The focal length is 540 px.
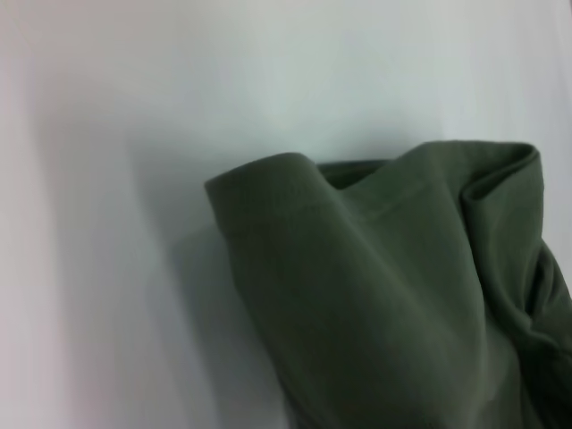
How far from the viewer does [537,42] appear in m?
0.552

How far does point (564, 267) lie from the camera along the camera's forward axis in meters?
0.499

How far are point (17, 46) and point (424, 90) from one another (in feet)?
0.847

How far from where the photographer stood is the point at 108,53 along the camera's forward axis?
190mm

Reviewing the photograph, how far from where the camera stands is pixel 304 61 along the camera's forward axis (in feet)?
0.878

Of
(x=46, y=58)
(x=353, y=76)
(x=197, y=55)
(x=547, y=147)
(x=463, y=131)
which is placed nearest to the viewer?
(x=46, y=58)

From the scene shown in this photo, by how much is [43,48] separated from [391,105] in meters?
0.204

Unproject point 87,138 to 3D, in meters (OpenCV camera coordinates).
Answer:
(-0.064, -0.026, 0.181)

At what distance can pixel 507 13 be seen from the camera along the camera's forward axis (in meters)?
0.495

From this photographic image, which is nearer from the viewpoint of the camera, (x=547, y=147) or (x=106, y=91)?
(x=106, y=91)

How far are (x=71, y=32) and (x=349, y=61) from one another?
0.159m

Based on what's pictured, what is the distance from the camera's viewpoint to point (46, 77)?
17.3 cm

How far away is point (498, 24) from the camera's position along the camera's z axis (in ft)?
1.558

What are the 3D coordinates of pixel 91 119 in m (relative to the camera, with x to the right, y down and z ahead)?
(-0.063, -0.033, 0.183)

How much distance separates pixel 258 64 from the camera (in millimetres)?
244

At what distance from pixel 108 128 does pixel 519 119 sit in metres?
0.397

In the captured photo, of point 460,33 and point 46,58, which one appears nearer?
point 46,58

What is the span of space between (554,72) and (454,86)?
0.257 meters

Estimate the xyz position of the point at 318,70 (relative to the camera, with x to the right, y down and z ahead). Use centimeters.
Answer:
(1.9, -7.4, 27.4)

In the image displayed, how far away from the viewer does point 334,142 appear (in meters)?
0.277

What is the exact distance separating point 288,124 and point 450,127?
0.168 m

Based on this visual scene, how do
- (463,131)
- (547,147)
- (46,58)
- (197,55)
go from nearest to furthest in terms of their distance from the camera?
(46,58), (197,55), (463,131), (547,147)

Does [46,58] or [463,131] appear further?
[463,131]
